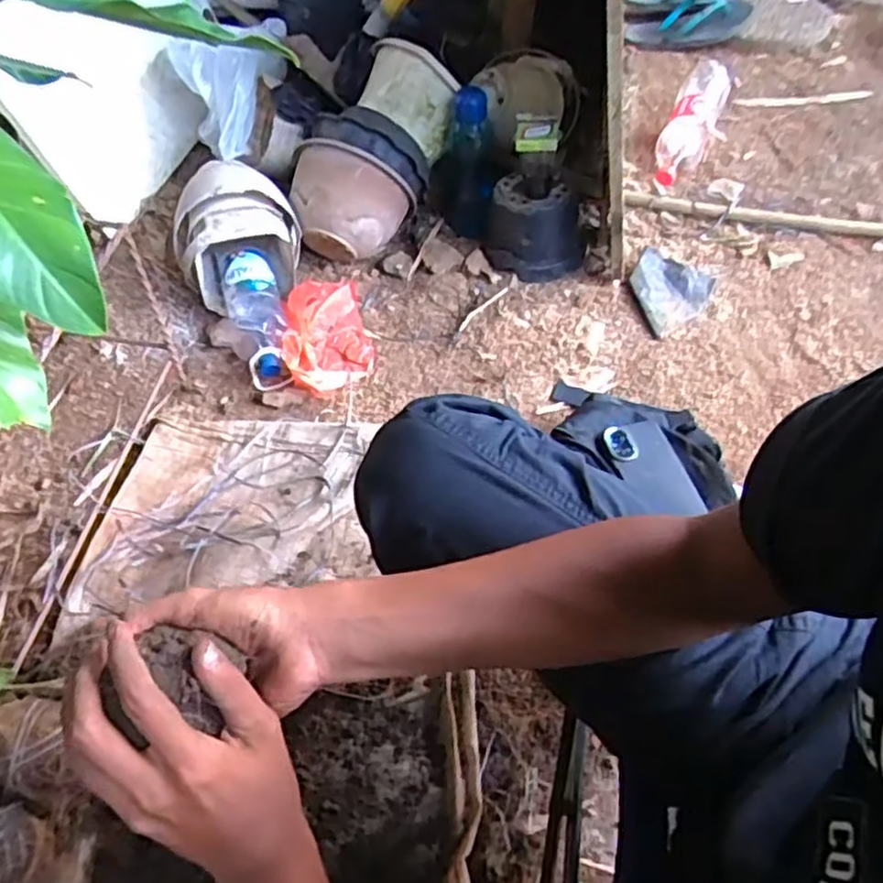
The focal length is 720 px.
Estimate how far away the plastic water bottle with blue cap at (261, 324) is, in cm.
111.7
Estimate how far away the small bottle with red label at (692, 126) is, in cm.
131.9
